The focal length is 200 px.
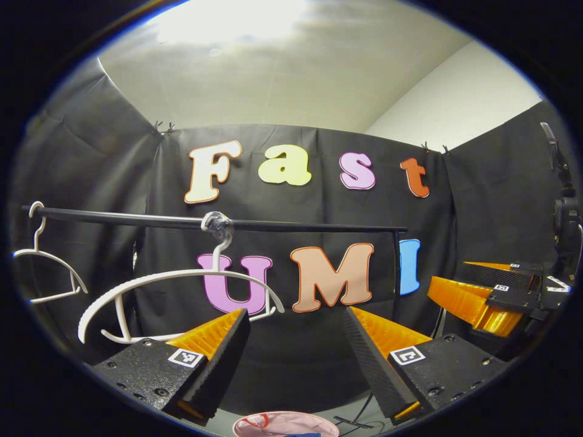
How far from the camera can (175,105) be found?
4.701ft

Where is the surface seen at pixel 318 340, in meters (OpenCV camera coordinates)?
(0.090, 0.476, 0.542)

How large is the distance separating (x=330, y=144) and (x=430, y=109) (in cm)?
100.2

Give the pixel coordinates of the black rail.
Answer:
(296, 226)

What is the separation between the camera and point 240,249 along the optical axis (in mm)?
588

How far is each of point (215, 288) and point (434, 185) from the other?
1.025 m

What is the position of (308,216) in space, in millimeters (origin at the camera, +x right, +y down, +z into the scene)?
(57, -6, 633)

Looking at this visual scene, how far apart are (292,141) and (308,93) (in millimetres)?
1297

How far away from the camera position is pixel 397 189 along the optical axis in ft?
2.296

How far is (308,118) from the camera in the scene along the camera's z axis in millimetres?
1850

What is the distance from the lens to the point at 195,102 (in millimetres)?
1474

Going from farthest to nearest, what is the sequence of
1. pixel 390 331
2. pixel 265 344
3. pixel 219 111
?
pixel 219 111, pixel 265 344, pixel 390 331

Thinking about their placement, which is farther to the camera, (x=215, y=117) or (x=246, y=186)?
(x=215, y=117)

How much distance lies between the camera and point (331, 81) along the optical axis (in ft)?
4.339

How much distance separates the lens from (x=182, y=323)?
517 millimetres

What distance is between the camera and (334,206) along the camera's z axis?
642 mm

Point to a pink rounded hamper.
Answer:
[284, 423]

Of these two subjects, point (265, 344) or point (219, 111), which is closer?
point (265, 344)

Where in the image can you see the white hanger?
(173,274)

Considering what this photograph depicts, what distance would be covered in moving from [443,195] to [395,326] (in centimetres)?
91.4
